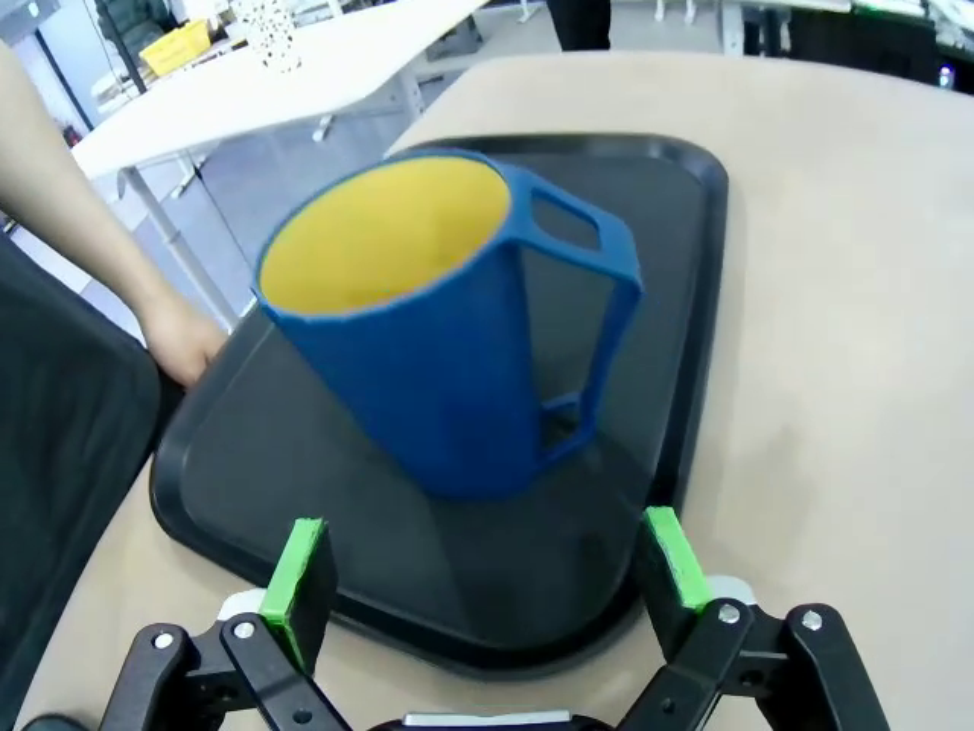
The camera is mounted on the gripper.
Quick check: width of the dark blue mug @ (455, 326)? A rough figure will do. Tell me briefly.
92 mm wide.
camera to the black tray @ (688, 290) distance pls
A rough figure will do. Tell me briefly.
Its depth is about 264 mm.
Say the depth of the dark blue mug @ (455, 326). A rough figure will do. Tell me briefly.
Looks like 134 mm.
